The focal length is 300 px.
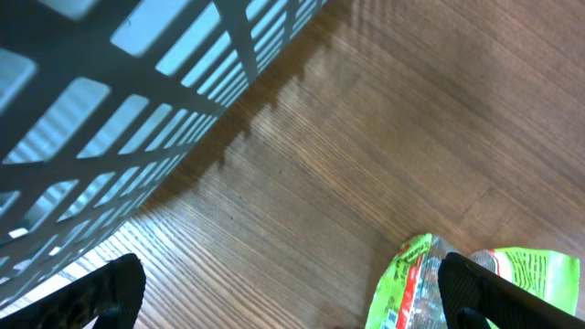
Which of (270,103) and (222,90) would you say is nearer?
(222,90)

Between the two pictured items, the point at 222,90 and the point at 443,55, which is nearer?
the point at 222,90

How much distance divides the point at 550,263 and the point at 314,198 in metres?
0.222

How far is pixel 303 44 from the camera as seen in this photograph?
28.2cm

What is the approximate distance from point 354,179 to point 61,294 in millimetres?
246

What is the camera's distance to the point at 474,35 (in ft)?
0.923

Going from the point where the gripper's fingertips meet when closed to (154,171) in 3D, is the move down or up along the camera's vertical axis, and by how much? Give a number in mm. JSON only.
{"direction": "up", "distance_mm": 30}

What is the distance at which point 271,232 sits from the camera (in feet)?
0.944

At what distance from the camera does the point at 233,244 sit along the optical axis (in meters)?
0.288

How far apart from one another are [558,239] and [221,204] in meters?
0.330

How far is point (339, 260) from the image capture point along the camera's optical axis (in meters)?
0.288

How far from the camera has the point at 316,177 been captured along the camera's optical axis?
0.286m

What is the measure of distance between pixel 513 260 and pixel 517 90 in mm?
161

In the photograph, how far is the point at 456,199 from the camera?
0.939 ft

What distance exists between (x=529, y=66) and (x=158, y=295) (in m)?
0.424

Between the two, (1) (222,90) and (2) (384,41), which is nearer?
(1) (222,90)

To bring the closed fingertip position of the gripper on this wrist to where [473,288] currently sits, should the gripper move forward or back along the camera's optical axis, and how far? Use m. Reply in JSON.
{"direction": "back", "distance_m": 0.018}

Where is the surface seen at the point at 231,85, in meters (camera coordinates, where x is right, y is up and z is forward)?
(-0.041, 0.053, 0.195)

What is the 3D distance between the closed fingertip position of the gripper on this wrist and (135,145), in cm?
9.2

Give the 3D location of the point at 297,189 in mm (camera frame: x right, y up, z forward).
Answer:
(4, -23, 286)

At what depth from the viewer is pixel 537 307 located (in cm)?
6.1

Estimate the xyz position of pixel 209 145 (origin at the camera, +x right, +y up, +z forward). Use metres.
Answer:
(-0.080, 0.019, 0.285)

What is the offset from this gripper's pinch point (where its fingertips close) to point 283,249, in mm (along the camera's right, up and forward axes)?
(-8, -48, 193)

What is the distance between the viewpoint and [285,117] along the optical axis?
0.932ft

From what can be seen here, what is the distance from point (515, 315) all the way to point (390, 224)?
0.229 metres
